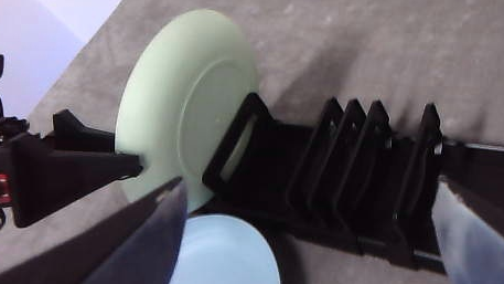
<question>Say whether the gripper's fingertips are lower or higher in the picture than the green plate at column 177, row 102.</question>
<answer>The gripper's fingertips are lower in the picture.</answer>
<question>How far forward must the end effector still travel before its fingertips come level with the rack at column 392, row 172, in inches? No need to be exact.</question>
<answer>11in ahead.</answer>
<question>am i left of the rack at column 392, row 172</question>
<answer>Yep</answer>
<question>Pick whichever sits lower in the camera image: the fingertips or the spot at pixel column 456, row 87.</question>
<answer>In the camera image, the fingertips appear lower than the spot at pixel column 456, row 87.</answer>
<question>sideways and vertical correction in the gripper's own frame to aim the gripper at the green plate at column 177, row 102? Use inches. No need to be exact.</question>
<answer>It's 4in left and 3in down.</answer>
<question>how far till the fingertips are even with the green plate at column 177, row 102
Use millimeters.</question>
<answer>Approx. 272mm.</answer>
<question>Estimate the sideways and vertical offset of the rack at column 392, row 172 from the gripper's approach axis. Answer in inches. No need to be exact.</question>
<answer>You'd move 3in right and 6in down.</answer>
